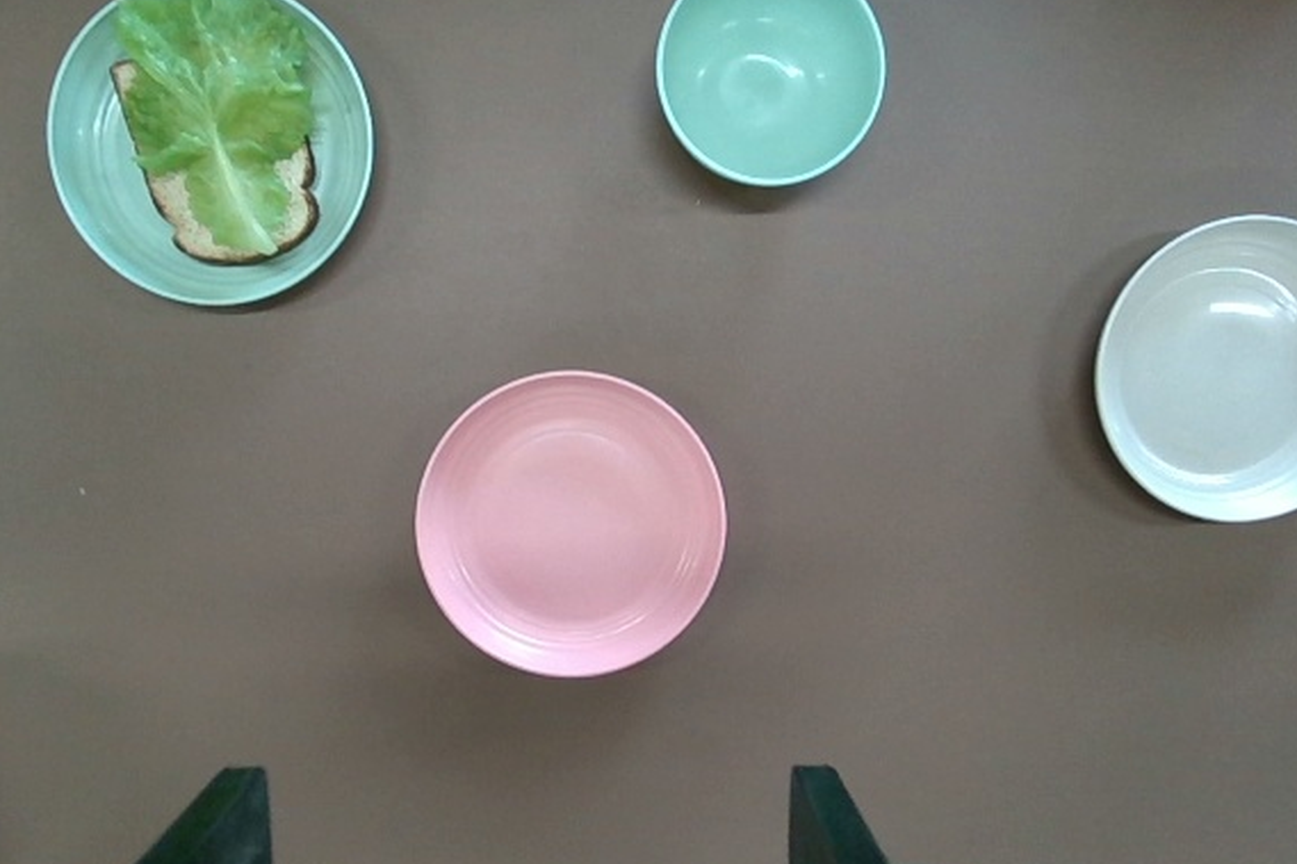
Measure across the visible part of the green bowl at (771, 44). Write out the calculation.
Real span ≈ 13.6 cm
Edge pixels: (657, 68), (885, 68)
Span in the image = 885 − 657 = 228 px
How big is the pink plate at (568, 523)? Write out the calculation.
Real span ≈ 19.6 cm
Edge pixels: (418, 524), (723, 524)
Span in the image = 723 − 418 = 305 px
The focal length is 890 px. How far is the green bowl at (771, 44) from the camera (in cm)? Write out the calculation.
Depth = focal length × real span / span in the image = 890 × 13.6 / 228 = 53.1 cm
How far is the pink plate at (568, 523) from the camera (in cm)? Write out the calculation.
Depth = focal length × real span / span in the image = 890 × 19.6 / 305 = 57.2 cm
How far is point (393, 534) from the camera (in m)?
0.589
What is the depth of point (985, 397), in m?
0.583
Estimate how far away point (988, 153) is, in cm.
56.9
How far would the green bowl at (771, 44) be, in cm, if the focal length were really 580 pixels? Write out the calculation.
Depth = focal length × real span / span in the image = 580 × 13.6 / 228 = 34.6 cm
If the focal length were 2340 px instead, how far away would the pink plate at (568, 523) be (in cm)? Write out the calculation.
Depth = focal length × real span / span in the image = 2340 × 19.6 / 305 = 150.4 cm
